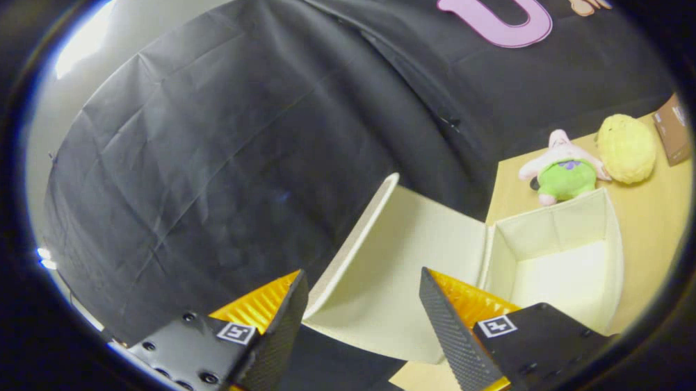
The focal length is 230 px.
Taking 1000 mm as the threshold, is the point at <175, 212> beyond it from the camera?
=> Nope.
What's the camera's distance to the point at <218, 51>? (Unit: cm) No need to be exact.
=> It's roughly 52 cm from the lens.
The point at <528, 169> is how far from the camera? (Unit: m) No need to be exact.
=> It's about 0.38 m away.
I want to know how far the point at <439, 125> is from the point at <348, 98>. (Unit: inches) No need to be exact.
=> About 13 in, straight-line.
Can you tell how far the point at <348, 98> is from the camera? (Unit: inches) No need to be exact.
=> The camera is 25 in from the point at <348, 98>.
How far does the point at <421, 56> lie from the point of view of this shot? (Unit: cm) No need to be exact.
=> I'd estimate 58 cm.
